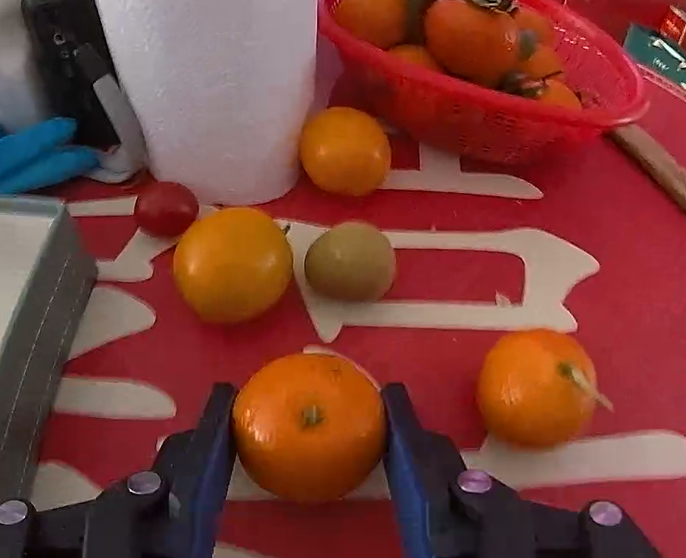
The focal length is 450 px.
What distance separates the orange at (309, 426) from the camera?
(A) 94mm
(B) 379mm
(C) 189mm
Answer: A
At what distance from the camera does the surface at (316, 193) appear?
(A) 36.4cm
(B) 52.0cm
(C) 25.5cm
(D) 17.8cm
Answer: D
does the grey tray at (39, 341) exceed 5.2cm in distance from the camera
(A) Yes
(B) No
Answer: A
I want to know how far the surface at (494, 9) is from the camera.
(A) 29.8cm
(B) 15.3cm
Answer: B
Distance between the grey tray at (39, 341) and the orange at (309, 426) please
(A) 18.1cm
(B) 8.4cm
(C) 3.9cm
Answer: B
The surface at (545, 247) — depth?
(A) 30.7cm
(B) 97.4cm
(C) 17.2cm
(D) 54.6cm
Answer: C
